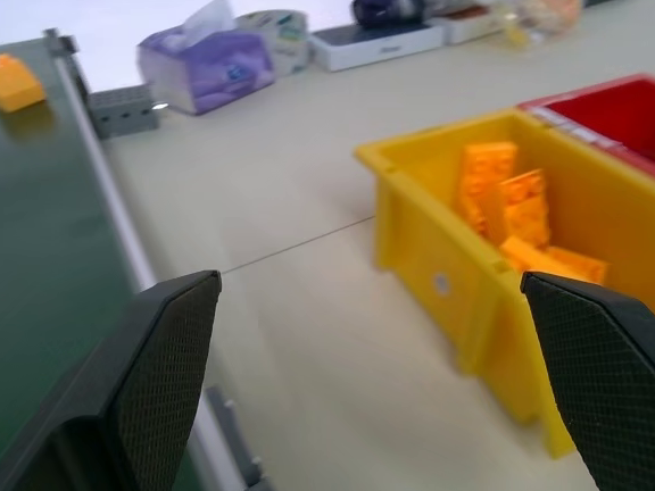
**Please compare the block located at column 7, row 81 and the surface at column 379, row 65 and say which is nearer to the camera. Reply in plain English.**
Looking at the block located at column 7, row 81 and the surface at column 379, row 65, the camera sits closer to the block located at column 7, row 81.

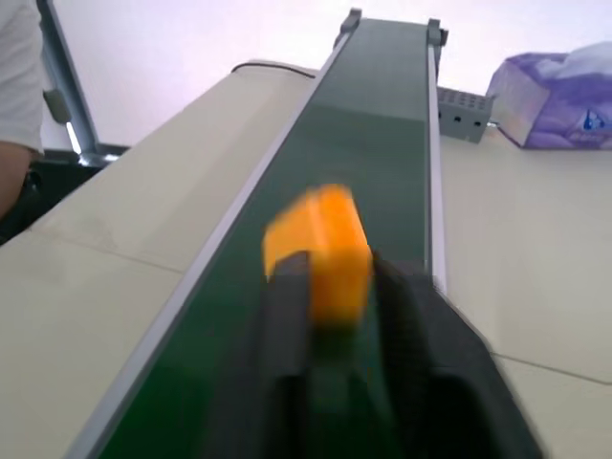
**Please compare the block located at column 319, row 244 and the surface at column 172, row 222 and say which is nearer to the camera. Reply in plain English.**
Looking at the block located at column 319, row 244 and the surface at column 172, row 222, the camera sits closer to the block located at column 319, row 244.

